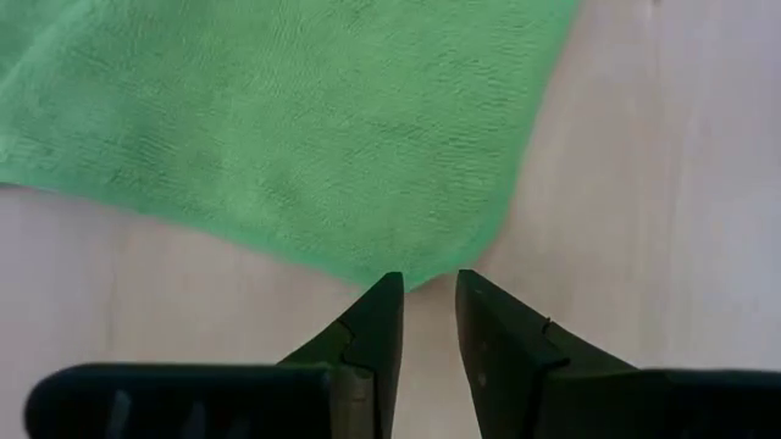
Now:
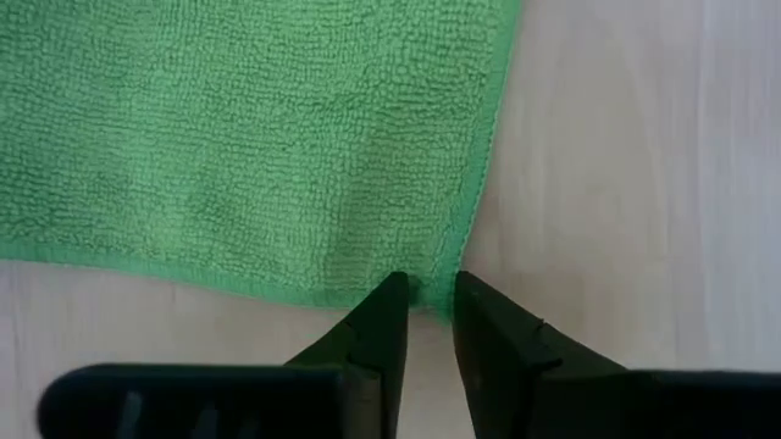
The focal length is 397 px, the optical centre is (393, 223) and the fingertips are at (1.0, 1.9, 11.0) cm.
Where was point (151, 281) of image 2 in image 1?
[227, 243]
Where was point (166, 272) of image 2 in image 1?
[239, 237]
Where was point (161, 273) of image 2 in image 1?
[235, 237]
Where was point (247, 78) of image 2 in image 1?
[325, 93]
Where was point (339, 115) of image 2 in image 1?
[400, 140]
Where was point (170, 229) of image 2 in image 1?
[247, 203]
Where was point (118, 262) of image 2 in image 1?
[202, 223]
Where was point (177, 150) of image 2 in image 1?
[261, 141]
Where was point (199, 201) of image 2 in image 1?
[273, 184]
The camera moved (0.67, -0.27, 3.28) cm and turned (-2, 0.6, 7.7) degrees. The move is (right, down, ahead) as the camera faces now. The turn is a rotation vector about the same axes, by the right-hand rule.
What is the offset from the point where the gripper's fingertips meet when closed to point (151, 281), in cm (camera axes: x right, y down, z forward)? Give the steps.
Match in image 1: (227, 243)
Lens distortion: small
With the camera's turn undone = (227, 243) rotated by (2, -0.6, -7.7) degrees = (226, 252)
Shift in x = 226 − 151 = 75 px
Pixels from centre = 226 − 393 = -167 px
Depth = (focal length × move right − pixels from centre × move ahead) ÷ shift = (397 × 0.67 − (-167) × 3.28) ÷ 75 = (265.99 − (-547.76)) ÷ 75 = 813.75 ÷ 75 = 10.8 cm
Right of the camera = (x − centre x) × depth ÷ focal length = (151 − 393) × 10.8 ÷ 397 = -6.6 cm
Down from the camera = (y − centre y) × depth ÷ focal length = (281 − 223) × 10.8 ÷ 397 = 1.6 cm
From the fingertips = (right, down, depth) − fingertips = (-6.6, 1.6, 10.8) − (1.0, 1.9, 11.0) = (-7.6, -0.3, -0.2) cm
Between the fingers? no
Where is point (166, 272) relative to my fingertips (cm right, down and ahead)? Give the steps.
Match in image 1: (239, 237)
Lens distortion: small
With the camera's turn undone = (239, 237) rotated by (2, -0.6, -7.7) degrees = (237, 244)
Shift in x = 237 − 166 = 71 px
Pixels from centre = 237 − 393 = -156 px
Depth = (focal length × move right − pixels from centre × move ahead) ÷ shift = (397 × 0.67 − (-156) × 3.28) ÷ 71 = (265.99 − (-511.68)) ÷ 71 = 777.67 ÷ 71 = 11.0 cm
Right of the camera = (x − centre x) × depth ÷ focal length = (166 − 393) × 11.0 ÷ 397 = -6.3 cm
Down from the camera = (y − centre y) × depth ÷ focal length = (272 − 223) × 11.0 ÷ 397 = 1.4 cm
From the fingertips = (right, down, depth) − fingertips = (-6.3, 1.4, 11.0) − (1.0, 1.9, 11.0) = (-7.3, -0.5, 0.0) cm
Between the fingers? no
